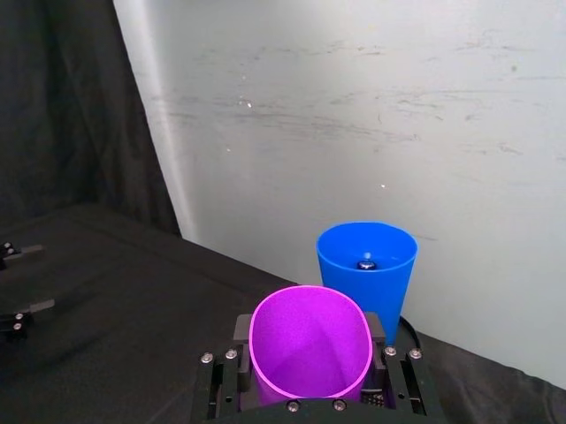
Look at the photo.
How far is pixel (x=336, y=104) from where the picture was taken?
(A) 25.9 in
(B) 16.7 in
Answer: (A)
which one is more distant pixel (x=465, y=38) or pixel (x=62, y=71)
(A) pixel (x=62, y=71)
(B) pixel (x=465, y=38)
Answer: (A)
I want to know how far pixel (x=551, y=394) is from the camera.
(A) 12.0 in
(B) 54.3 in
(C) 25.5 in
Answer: (A)
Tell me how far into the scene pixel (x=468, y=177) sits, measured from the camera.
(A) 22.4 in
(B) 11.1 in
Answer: (A)
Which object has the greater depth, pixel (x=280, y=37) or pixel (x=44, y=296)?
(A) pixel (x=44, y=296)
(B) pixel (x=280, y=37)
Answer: (B)
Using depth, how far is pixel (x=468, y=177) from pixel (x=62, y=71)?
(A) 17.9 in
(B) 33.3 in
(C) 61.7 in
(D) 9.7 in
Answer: (B)
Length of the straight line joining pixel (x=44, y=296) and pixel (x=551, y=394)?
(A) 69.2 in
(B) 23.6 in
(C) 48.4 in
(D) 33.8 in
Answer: (B)
